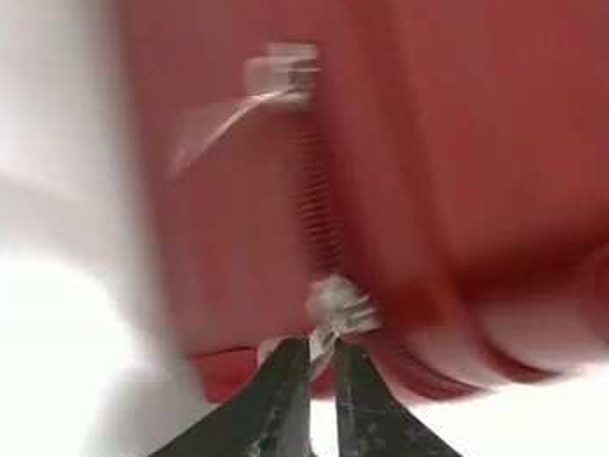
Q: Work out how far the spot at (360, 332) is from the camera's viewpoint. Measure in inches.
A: 6.8 inches.
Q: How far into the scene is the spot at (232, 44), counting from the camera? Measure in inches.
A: 8.6 inches.
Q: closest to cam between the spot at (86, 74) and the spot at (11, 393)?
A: The spot at (11, 393).
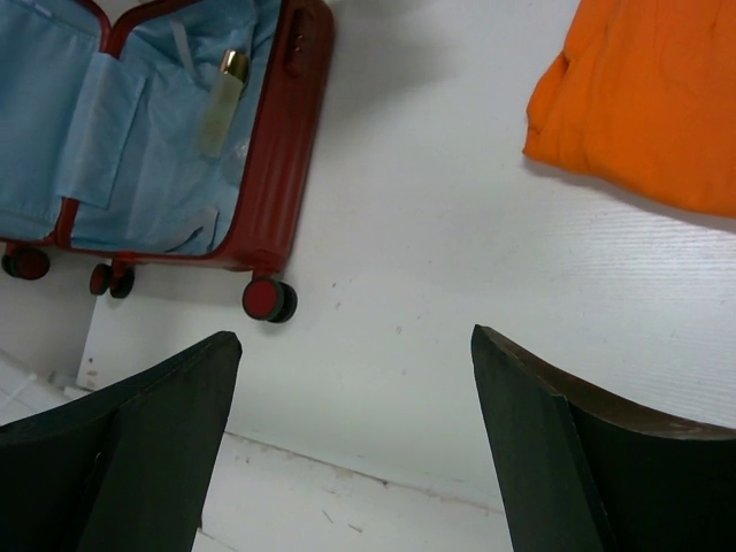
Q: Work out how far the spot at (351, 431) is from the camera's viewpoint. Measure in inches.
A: 20.2 inches.
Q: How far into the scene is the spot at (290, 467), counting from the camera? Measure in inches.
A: 21.2 inches.
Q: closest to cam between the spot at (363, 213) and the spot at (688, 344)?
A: The spot at (688, 344).
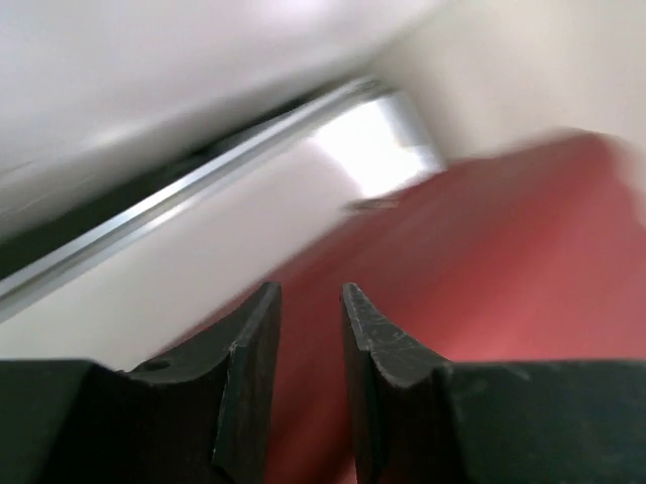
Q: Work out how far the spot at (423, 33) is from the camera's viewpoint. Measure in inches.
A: 16.8 inches.
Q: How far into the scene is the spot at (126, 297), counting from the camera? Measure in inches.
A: 12.3 inches.
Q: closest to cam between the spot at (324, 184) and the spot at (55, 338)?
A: The spot at (55, 338).
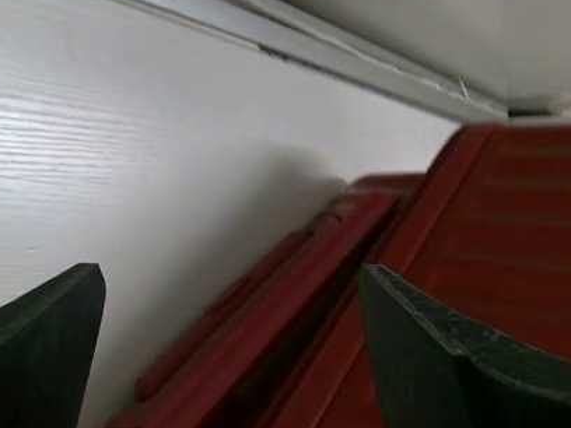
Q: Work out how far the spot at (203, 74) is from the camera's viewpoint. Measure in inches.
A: 13.9 inches.
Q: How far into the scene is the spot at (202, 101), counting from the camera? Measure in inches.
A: 13.9 inches.
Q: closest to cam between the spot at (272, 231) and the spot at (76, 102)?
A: The spot at (76, 102).
